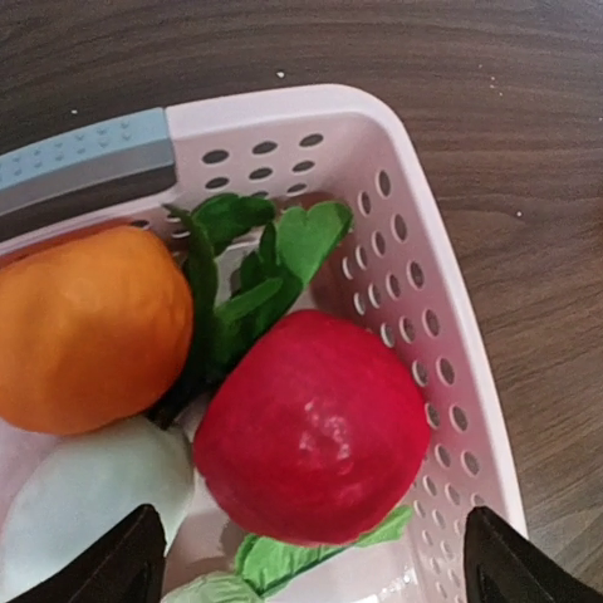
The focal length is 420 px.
Input: If I'm the end effector, what's the offset to the pink basket located at (280, 143) from my fingertips?
Options: left 0.010m / down 0.084m / forward 0.067m | left 0.010m / up 0.084m / forward 0.067m
Output: left 0.010m / up 0.084m / forward 0.067m
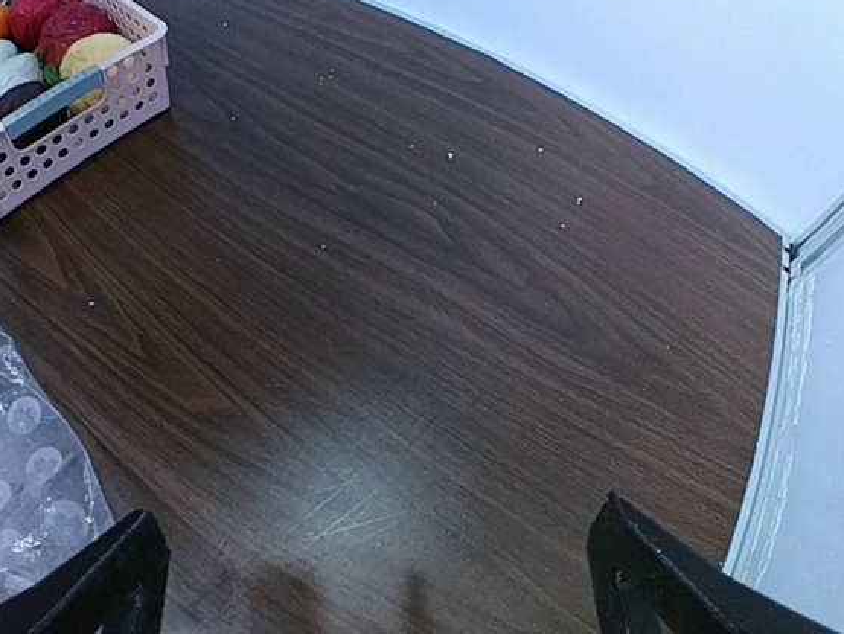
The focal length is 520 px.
Input: If I'm the end effector, what's the offset to the yellow toy fruit located at (104, 46) from my fingertips?
Options: right 0.210m / down 0.106m / forward 0.318m | right 0.210m / up 0.106m / forward 0.318m | left 0.210m / down 0.106m / forward 0.318m | left 0.210m / up 0.106m / forward 0.318m
Output: left 0.210m / up 0.106m / forward 0.318m
